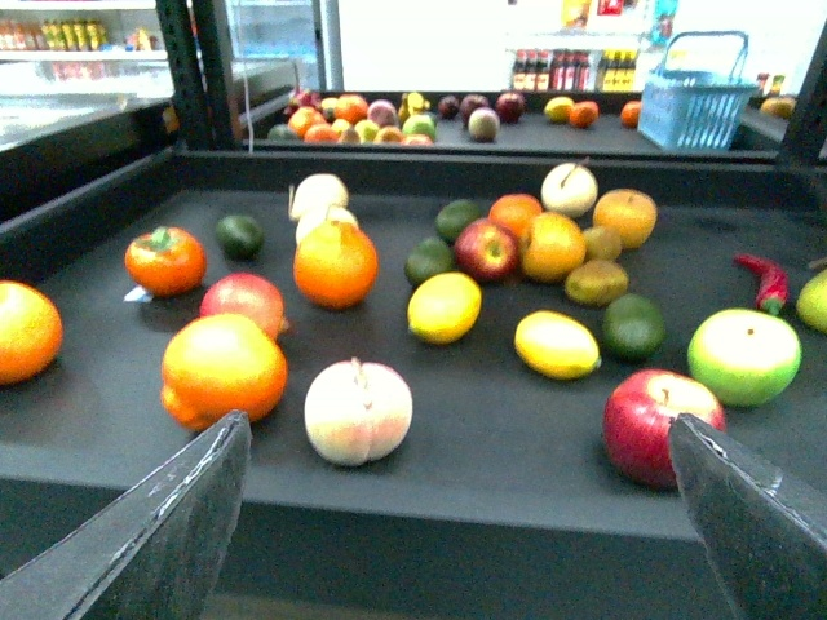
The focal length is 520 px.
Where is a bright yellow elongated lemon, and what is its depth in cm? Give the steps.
Position in the image: (557, 345)
Opposite edges: (517, 326), (598, 367)
Size in pixels = √((598 - 517)² + (367 - 326)²) = 91 px
True size ≈ 8.5 cm
Depth = focal length · true size / size in pixels = 520 · 8.5 / 91 = 48.6 cm
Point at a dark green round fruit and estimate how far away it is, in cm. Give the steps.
Position in the image: (633, 326)
Opposite edges: (602, 327), (663, 327)
Size in pixels = 663 - 602 = 61 px
True size ≈ 5.7 cm
Depth = focal length · true size / size in pixels = 520 · 5.7 / 61 = 48.6 cm
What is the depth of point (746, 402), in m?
0.44
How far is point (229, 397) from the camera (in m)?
0.39
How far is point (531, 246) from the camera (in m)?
0.65
